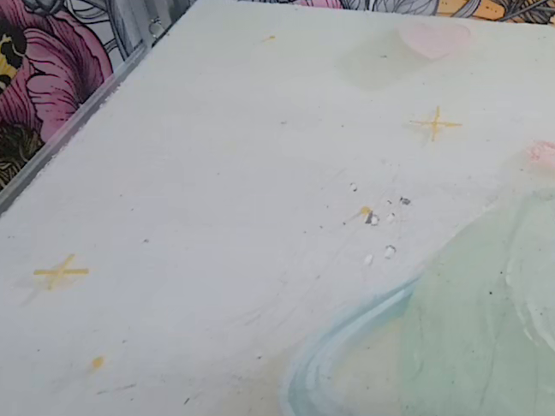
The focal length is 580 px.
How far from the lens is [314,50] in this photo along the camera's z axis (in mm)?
400

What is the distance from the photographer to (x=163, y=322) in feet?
0.883

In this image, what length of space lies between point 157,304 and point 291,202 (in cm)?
7.4

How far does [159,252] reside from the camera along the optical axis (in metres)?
0.297

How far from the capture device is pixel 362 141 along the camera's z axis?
327mm

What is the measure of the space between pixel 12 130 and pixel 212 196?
0.543 feet

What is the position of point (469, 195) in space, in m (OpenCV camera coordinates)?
(0.098, -0.005, 0.284)

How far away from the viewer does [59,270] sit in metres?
0.300

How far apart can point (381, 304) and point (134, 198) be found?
0.142m

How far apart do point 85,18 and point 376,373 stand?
341 mm

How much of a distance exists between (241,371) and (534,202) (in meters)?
0.153

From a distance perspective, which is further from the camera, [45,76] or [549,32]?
[45,76]

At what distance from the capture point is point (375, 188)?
0.299 m

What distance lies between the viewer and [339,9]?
432 millimetres

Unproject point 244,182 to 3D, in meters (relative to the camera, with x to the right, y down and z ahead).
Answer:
(-0.013, -0.013, 0.321)

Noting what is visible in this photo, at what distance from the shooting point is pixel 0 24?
39.7cm

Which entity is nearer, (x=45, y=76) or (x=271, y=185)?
(x=271, y=185)

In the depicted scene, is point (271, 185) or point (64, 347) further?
point (271, 185)

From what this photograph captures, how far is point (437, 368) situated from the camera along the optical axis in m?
0.225

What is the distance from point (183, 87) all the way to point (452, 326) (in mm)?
232

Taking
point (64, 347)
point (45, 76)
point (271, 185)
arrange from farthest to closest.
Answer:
point (45, 76) > point (271, 185) > point (64, 347)

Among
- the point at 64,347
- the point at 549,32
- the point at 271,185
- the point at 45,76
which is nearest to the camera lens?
the point at 64,347

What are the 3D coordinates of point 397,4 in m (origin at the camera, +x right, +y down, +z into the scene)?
(0.094, -0.151, 0.441)
